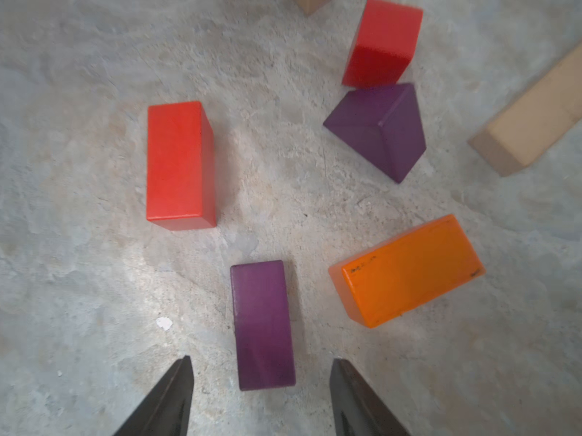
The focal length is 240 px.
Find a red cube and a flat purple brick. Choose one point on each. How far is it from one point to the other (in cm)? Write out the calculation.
Red cube: pixel (381, 41), depth ≈ 13.1 cm
Flat purple brick: pixel (262, 324), depth ≈ 12.6 cm
Gap across the image ≈ 15.3 cm
Depth gap = 13.1 - 12.6 = 0.5 cm
Total distance = √(gap across the image² + depth gap²) = √(15.3² + 0.5²) = 15.3 cm
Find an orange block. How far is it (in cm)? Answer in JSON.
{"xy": [410, 270], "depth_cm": 11.2}
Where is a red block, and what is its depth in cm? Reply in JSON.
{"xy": [179, 166], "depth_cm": 12.6}
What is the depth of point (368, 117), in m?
0.131
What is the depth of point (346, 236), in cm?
14.5
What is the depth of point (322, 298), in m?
0.140
